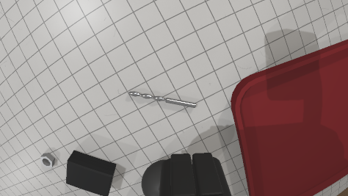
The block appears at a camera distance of 0.152 m.
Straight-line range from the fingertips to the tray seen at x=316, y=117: 0.142 m.
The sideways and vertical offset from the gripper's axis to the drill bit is 0.013 m left and 0.019 m up.
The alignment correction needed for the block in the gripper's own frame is 0.076 m left and 0.039 m down.
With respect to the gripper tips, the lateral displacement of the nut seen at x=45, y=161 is 0.130 m left.
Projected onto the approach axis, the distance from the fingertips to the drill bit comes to 0.056 m.
